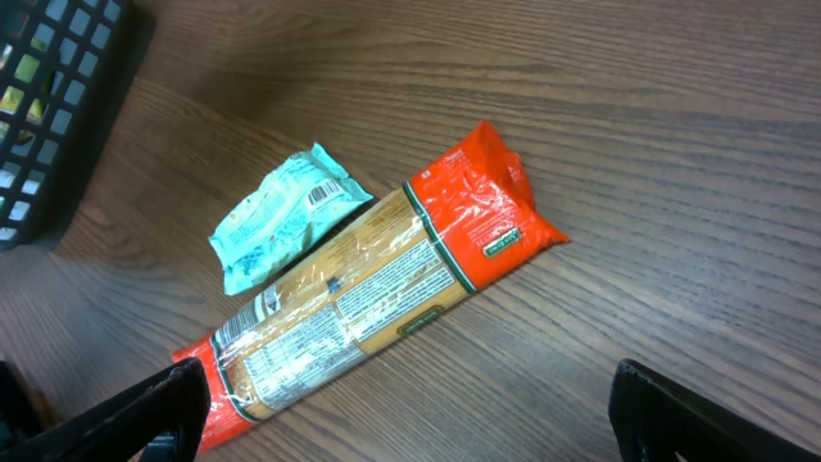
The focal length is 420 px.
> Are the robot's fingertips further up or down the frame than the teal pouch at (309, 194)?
Down
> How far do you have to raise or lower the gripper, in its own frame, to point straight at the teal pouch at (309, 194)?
Down 3.5 centimeters
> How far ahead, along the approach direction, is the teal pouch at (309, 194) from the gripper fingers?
22.4 centimeters
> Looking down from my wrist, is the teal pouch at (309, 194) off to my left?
Yes
